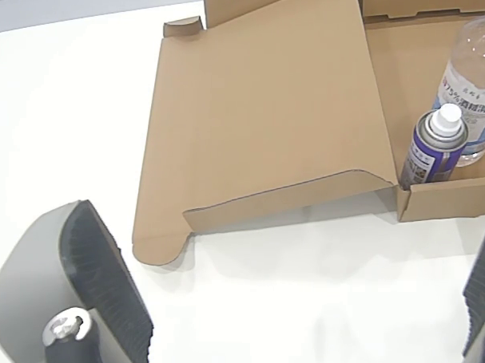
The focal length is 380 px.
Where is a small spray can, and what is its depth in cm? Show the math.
Pixel: (441, 132)
Endpoints: (412, 141), (459, 155)
Apparent span = √((459 − 412)² + (155 − 141)²) = 49 px
True span ≈ 4.1 cm
Distance from the camera = focal length × true span / apparent span = 380 × 4.1 / 49 = 31.8 cm
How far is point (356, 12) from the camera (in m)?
0.43
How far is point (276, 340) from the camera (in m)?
0.34
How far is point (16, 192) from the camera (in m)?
0.44
